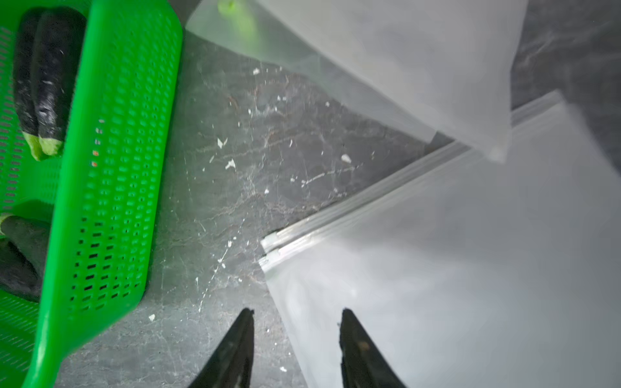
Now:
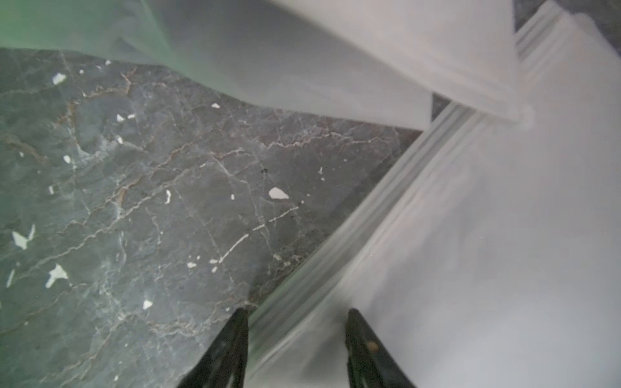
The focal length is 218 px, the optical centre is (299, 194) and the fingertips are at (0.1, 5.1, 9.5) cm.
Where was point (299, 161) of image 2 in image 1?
[362, 145]
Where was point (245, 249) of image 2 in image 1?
[321, 181]
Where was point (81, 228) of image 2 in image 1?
[247, 146]
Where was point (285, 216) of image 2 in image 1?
[346, 171]
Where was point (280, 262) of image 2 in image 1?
[336, 193]
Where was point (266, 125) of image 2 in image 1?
[351, 121]
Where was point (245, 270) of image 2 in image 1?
[317, 191]
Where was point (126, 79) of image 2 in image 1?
[287, 79]
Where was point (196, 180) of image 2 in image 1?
[306, 139]
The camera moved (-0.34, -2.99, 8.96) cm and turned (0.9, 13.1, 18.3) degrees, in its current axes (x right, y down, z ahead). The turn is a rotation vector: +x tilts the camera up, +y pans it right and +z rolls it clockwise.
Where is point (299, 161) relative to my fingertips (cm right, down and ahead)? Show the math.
Same point in image 1: (362, 145)
Lens distortion: small, but non-square pixels can throw off triangulation
Depth by eye ~ 10.1 cm
Right of the camera = (x - centre x) * depth / focal length = (299 - 299) * 10.1 / 218 = 0.0 cm
Down from the camera = (y - centre y) * depth / focal length = (161 - 194) * 10.1 / 218 = -1.5 cm
Offset = (right, down, depth) - fingertips = (0.0, -1.5, 10.1) - (0.1, 5.1, 9.5) = (-0.1, -6.6, 0.6) cm
Is that point where the fingertips would close? no
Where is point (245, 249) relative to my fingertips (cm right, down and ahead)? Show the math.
Same point in image 1: (321, 181)
Lens distortion: small
Without the rotation = (321, 181) rotated by (-0.9, -13.1, -18.3) degrees = (267, 186)
Disparity in y = 186 - 249 = -63 px
Pixels from centre = 186 - 194 = -8 px
Depth = (focal length * move down - pixels from centre * move ahead) / disparity = (218 * (-2.99) - (-8) * 8.96) / (-63) = (-651.82 - (-71.68)) / (-63) = -580.14 / (-63) = 9.2 cm
Right of the camera = (x - centre x) * depth / focal length = (245 - 299) * 9.2 / 218 = -2.3 cm
Down from the camera = (y - centre y) * depth / focal length = (249 - 194) * 9.2 / 218 = 2.3 cm
Offset = (right, down, depth) - fingertips = (-2.3, 2.3, 9.2) - (0.1, 5.1, 9.5) = (-2.4, -2.8, -0.3) cm
Is that point where the fingertips would close? no
